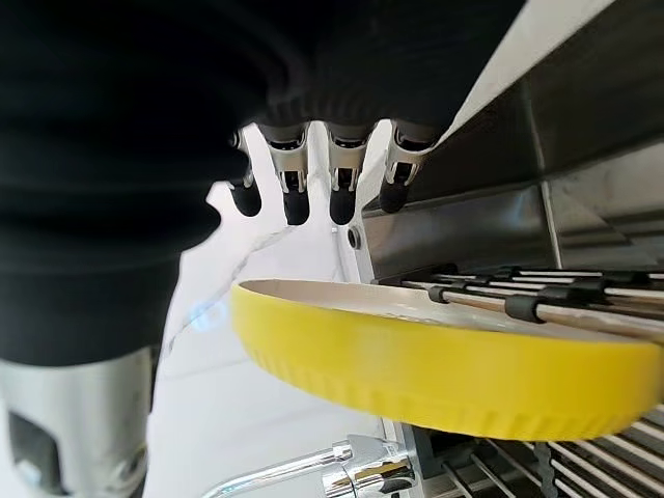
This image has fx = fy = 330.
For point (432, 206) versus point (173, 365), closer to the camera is point (432, 206).
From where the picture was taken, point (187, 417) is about 496 millimeters away.
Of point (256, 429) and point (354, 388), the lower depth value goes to point (354, 388).
